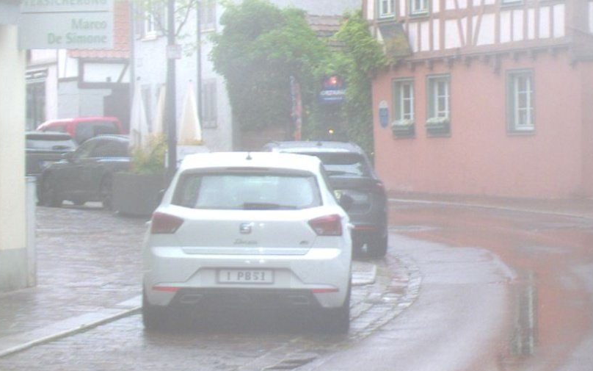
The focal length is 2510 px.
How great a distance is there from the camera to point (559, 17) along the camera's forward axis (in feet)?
163

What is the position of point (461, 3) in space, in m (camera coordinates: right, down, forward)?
(3.50, -3.85, 53.51)

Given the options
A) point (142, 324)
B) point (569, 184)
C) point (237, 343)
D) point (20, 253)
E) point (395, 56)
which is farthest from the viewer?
point (395, 56)

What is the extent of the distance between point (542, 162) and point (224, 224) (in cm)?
3121

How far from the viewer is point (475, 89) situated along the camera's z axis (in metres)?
53.2

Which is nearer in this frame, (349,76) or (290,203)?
(290,203)

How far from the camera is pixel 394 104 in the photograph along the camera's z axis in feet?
186

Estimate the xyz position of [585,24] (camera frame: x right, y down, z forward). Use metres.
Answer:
(5.62, -3.10, 48.88)

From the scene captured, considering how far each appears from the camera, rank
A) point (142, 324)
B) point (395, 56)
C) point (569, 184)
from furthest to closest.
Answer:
point (395, 56), point (569, 184), point (142, 324)

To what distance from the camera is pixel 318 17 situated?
61.6 metres

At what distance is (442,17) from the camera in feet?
178

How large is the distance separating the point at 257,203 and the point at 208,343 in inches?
46.0

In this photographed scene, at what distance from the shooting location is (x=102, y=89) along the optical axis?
74.8 meters

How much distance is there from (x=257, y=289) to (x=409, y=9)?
118 feet

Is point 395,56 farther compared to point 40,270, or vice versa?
point 395,56

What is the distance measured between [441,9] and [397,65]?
2.55 metres

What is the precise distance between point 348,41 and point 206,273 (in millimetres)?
41328

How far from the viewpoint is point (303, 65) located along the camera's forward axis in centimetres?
6036

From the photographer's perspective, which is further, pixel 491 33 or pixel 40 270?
pixel 491 33

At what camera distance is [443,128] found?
54.6 m

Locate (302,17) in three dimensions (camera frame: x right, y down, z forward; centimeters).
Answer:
(15, -407, 6152)

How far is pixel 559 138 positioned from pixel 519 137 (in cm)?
149

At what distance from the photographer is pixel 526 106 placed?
168 ft
